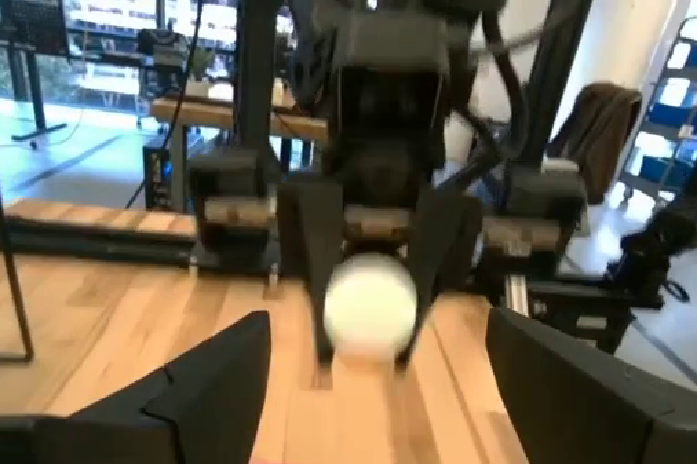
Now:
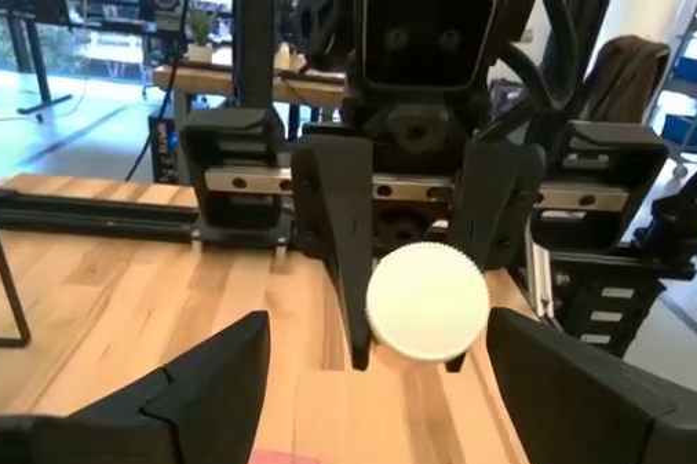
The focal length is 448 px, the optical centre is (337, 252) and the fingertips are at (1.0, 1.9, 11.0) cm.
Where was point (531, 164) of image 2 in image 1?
[474, 209]
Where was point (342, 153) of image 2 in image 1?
[318, 194]
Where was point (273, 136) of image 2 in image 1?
[264, 177]
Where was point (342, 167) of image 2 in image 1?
[318, 206]
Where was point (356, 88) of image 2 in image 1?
[334, 141]
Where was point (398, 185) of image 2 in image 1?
[367, 224]
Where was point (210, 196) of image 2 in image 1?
[207, 226]
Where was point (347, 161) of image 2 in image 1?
[323, 201]
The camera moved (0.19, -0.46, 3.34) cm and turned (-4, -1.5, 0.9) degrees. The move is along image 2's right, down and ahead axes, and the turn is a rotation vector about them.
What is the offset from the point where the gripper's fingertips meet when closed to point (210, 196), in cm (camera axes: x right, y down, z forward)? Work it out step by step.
Match in image 1: (207, 226)
Lens distortion: small
With the camera's turn undone = (207, 226) rotated by (4, 1.5, -0.9) degrees = (218, 197)
Disparity in x = 218 - 210 = 8 px, too small to triangulate
Depth ~ 19.4 cm
Right of the camera = (x - centre x) * depth / focal length = (210 - 337) * 19.4 / 448 = -5.5 cm
Down from the camera = (y - centre y) * depth / focal length = (196 - 252) * 19.4 / 448 = -2.4 cm
From the fingertips = (right, down, depth) - fingertips = (-5.5, -2.4, 19.4) - (1.0, 1.9, 11.0) = (-6.5, -4.3, 8.4) cm
Between the fingers? no
